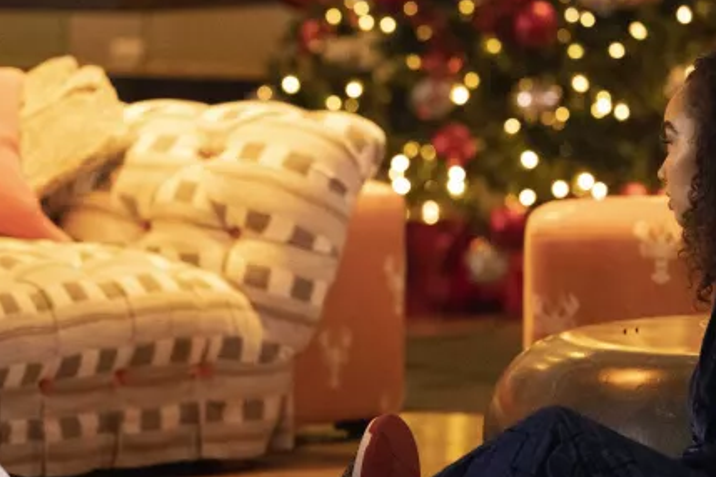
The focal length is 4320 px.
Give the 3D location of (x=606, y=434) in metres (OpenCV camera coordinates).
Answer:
(0.27, 0.21, 4.68)

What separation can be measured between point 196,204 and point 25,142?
1.48 ft

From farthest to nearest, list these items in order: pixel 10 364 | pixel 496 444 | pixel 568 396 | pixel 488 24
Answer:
pixel 488 24 > pixel 10 364 > pixel 568 396 > pixel 496 444

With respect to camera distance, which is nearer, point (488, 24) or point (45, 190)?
point (45, 190)

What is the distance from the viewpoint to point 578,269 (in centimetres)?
803

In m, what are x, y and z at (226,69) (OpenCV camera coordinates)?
(-0.41, -0.53, 13.43)

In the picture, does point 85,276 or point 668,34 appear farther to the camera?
point 668,34

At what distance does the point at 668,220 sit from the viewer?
8.10 meters

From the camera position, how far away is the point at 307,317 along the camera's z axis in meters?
7.79

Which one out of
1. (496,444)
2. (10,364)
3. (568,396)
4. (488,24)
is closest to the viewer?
(496,444)

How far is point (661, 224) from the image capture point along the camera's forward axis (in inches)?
318

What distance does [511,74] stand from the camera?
36.5ft

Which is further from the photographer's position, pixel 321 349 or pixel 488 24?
pixel 488 24

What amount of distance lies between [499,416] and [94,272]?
1.46 meters

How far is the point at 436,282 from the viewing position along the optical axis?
11285 millimetres

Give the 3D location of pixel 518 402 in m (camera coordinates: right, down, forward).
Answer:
(0.22, 0.23, 5.95)

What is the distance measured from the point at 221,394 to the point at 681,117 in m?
2.88

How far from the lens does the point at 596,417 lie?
5684mm

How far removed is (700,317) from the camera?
6.50 m

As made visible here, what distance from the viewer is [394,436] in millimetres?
5421

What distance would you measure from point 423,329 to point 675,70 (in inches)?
36.8

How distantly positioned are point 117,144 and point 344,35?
10.7ft

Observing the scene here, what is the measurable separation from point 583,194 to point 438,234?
498mm
